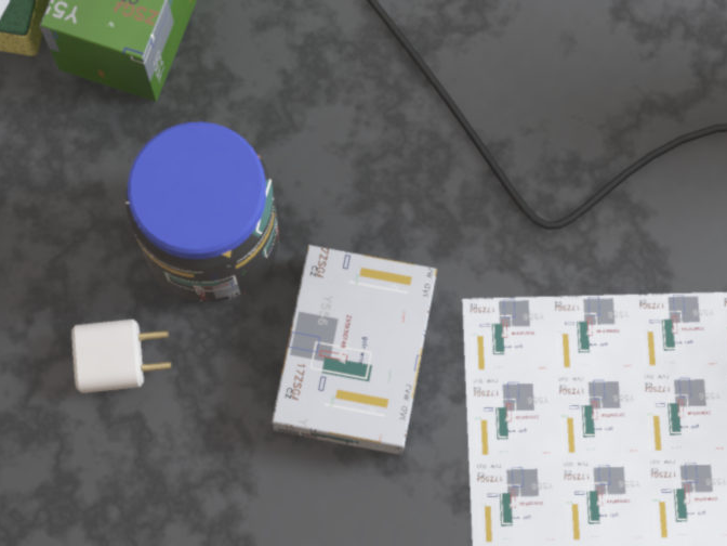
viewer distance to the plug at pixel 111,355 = 1037 mm
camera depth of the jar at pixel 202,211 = 974 mm
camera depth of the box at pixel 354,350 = 1029 mm
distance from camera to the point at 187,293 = 1046 mm
